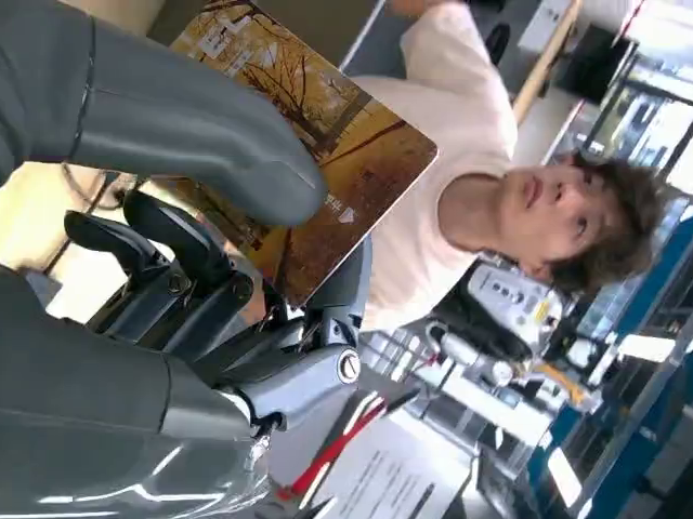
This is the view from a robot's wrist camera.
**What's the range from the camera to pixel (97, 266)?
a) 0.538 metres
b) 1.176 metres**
a

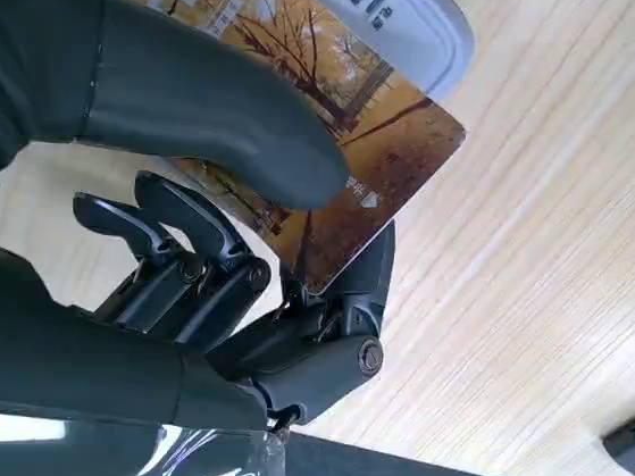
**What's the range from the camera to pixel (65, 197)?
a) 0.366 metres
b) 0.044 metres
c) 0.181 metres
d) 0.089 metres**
c

